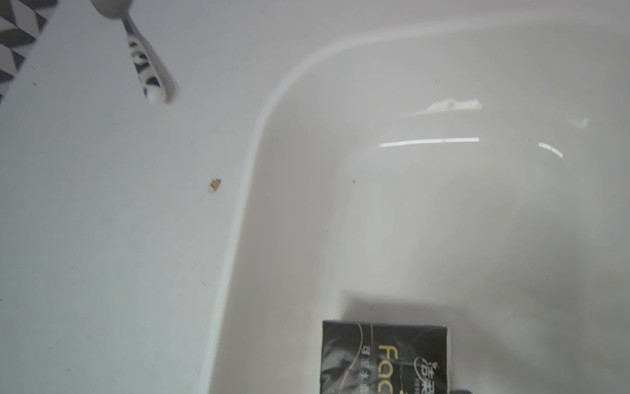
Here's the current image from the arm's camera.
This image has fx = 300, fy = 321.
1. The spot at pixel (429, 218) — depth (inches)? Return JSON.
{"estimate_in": 6.0}
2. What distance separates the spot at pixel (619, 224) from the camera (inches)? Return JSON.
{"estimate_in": 4.5}
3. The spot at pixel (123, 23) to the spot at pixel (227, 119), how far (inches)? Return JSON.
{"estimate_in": 7.0}
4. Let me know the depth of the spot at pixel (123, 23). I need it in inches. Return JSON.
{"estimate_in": 13.4}
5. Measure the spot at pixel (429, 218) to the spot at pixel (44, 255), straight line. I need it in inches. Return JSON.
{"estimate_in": 13.3}
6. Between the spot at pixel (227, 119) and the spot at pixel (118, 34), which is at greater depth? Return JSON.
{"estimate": "spot at pixel (118, 34)"}
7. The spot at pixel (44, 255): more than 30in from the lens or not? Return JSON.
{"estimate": false}
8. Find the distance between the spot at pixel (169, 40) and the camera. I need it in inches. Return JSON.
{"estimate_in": 12.0}
